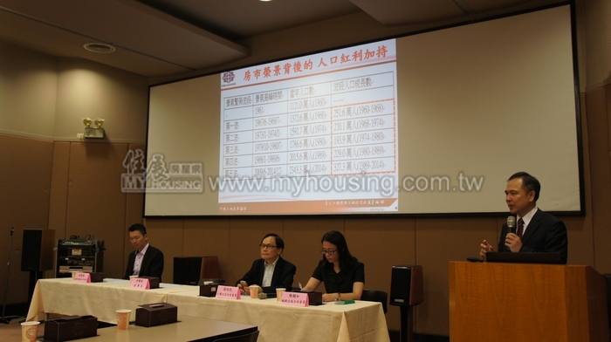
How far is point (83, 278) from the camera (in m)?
5.079
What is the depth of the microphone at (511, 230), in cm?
295.0
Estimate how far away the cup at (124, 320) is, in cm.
274.4
